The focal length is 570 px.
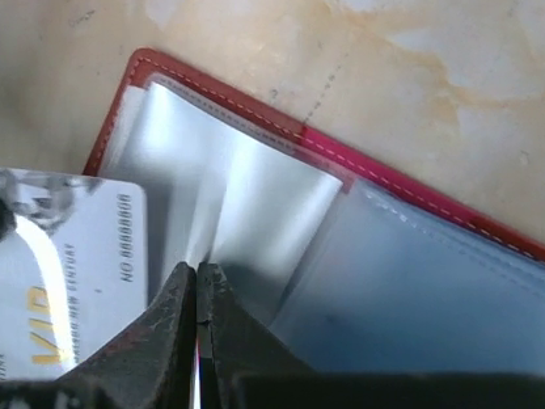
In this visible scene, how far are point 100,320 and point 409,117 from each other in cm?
10.0

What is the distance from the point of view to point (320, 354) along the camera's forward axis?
0.139 m

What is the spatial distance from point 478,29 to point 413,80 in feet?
0.056

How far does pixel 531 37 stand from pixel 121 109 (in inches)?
4.32

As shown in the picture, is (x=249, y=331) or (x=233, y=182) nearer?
(x=249, y=331)

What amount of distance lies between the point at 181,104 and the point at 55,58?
59mm

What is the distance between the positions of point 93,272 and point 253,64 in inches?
2.83

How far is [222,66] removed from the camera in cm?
15.4

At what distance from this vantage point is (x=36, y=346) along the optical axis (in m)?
0.166

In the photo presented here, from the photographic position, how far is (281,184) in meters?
0.142

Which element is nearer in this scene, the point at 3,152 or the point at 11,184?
the point at 11,184

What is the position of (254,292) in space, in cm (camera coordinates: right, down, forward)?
(-0.5, 2.3, 14.6)

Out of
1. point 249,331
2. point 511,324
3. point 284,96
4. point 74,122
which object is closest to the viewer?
point 249,331

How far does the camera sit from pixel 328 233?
0.454ft

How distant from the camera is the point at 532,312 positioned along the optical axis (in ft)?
0.393

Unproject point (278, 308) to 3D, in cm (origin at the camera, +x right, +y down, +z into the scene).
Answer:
(0.1, 2.6, 14.4)

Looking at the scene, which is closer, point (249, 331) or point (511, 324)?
point (249, 331)

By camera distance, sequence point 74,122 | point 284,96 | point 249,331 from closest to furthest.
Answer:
point 249,331 → point 284,96 → point 74,122

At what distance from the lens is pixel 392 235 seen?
132 millimetres

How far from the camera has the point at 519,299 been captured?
0.121 metres

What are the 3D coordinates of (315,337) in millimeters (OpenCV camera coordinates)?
(10, 32, 139)

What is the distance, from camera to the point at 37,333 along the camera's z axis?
16.4 centimetres
